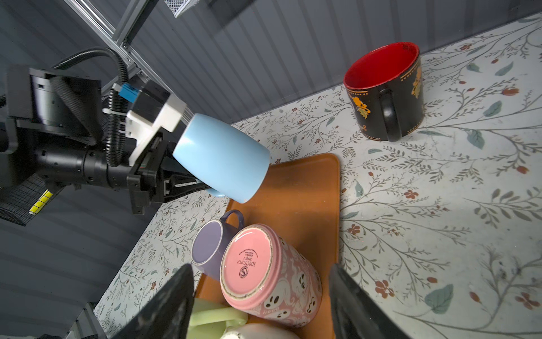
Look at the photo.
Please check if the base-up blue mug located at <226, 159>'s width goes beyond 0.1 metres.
No.

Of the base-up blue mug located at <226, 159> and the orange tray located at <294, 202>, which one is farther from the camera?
The orange tray.

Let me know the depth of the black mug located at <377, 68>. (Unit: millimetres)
344 millimetres.

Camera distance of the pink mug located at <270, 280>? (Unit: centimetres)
18.8 centimetres.

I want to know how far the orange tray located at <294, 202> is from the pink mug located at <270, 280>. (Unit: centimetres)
19.6 centimetres.

